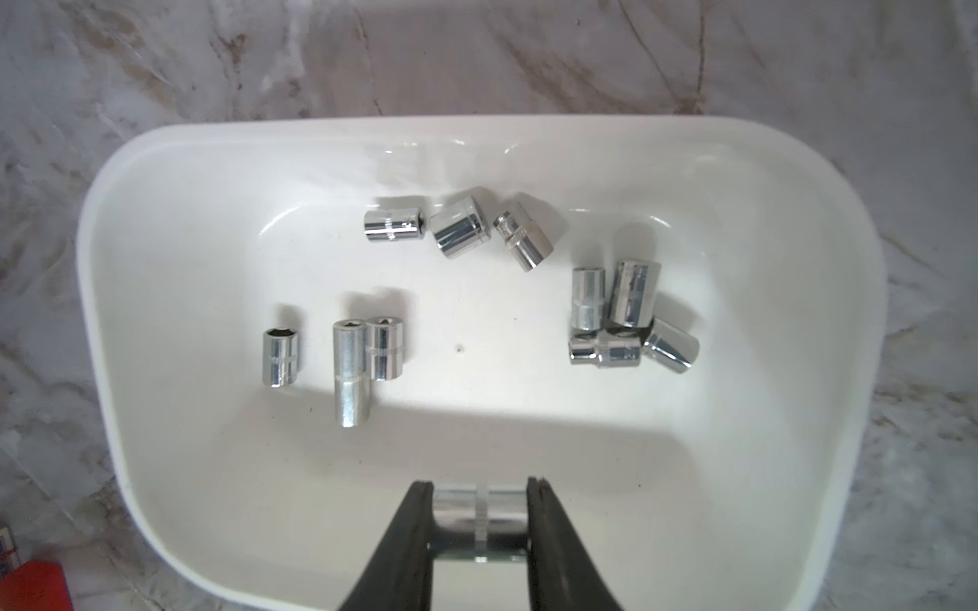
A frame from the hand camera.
the short shiny socket @ column 527, row 245 span across: 1.6 centimeters
the short shiny socket @ column 527, row 245 end-to-end length: 2.6 centimeters
